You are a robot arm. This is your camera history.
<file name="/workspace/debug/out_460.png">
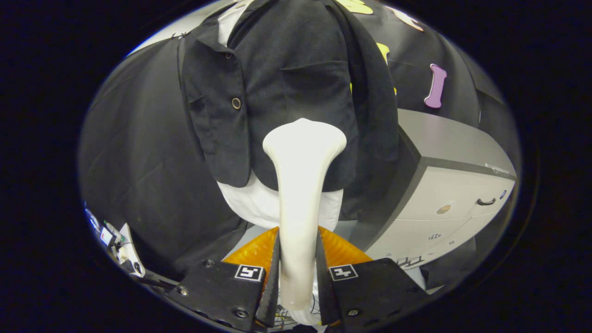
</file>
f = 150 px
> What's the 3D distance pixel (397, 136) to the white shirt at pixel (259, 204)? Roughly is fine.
32 cm
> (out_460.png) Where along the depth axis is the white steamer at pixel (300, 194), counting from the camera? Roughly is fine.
13 cm
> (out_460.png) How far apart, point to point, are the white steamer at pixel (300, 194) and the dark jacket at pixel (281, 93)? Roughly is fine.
16 cm
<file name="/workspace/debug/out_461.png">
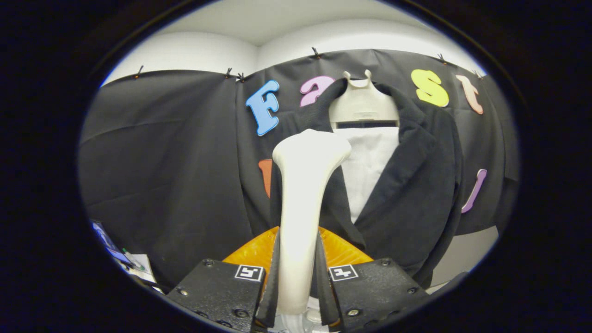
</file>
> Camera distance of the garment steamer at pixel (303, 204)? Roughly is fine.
12 cm
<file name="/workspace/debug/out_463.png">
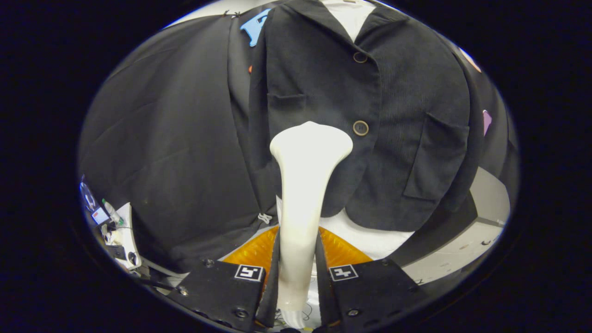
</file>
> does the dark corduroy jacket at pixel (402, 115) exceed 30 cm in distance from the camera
no
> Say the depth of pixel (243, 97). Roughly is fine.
66 cm
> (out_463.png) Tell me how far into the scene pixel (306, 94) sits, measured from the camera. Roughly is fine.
20 cm
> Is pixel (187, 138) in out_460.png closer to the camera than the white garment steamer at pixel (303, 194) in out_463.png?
no
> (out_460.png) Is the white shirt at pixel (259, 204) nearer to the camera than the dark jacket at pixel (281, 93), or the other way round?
the dark jacket
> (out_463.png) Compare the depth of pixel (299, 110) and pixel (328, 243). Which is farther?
pixel (299, 110)
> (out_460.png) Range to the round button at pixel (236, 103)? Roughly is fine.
21 cm
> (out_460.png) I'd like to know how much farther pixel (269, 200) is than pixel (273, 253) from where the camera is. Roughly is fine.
22 cm
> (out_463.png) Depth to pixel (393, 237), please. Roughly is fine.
23 cm
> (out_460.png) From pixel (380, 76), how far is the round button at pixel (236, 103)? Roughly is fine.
24 cm
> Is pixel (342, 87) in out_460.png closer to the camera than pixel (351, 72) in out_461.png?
yes
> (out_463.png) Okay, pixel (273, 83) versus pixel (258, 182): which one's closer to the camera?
pixel (273, 83)
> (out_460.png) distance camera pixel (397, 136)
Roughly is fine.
20 cm
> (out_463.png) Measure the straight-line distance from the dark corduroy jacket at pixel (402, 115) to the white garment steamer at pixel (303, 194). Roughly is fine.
17 cm
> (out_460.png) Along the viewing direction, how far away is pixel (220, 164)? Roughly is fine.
28 cm
